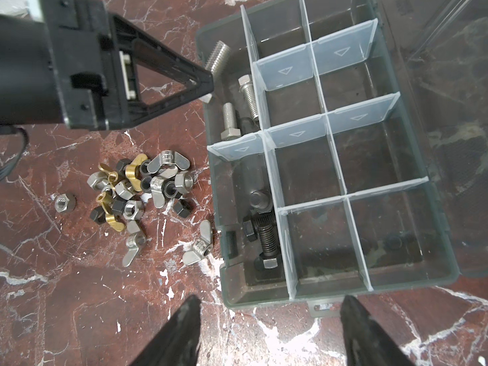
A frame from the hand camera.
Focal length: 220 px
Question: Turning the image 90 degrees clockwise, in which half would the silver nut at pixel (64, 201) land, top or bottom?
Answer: top

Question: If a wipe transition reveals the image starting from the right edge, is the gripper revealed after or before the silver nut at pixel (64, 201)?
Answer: before

